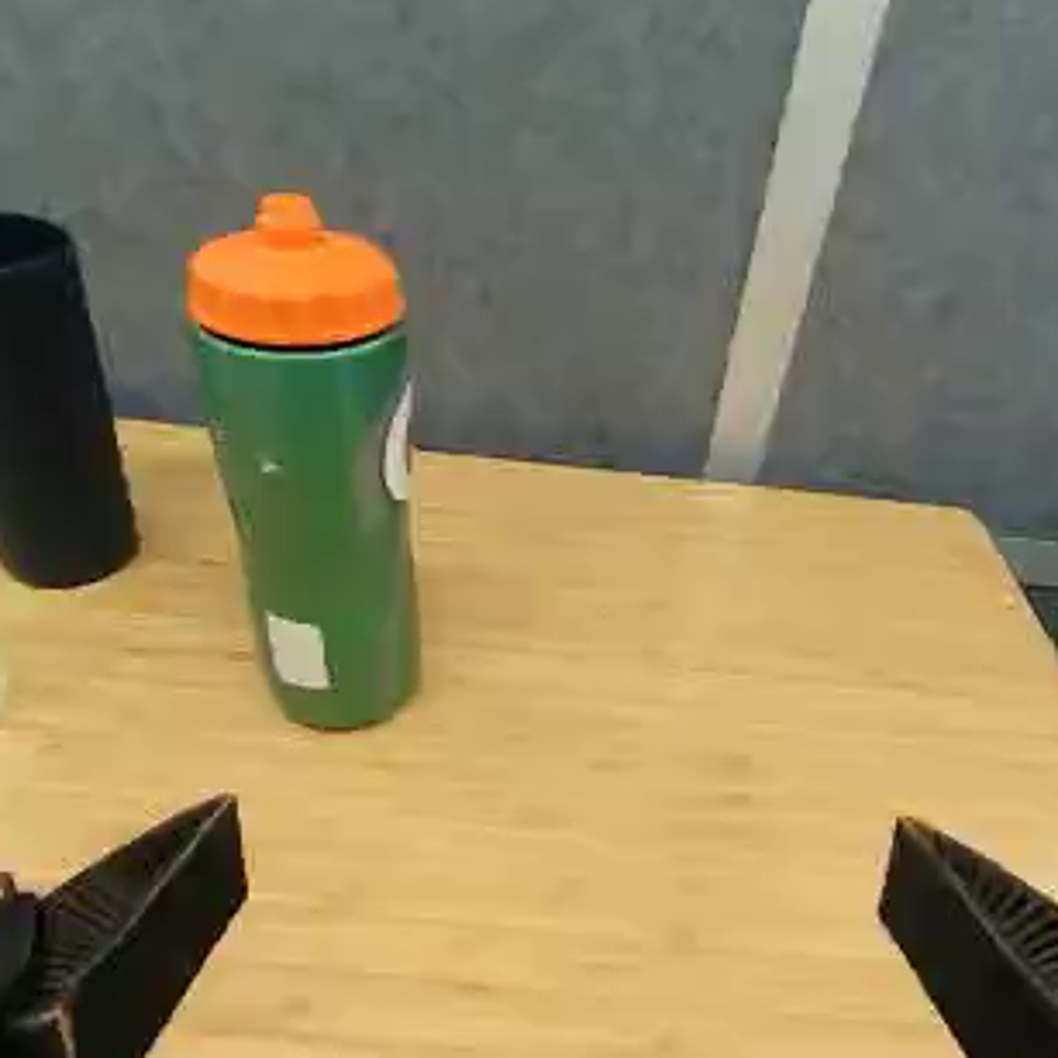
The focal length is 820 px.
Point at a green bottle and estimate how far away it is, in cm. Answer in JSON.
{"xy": [311, 525], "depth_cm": 30.7}
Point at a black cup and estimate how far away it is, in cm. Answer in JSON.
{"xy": [8, 408], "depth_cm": 36.9}
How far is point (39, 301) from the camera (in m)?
0.354
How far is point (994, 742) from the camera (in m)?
0.419
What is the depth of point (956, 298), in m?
0.525
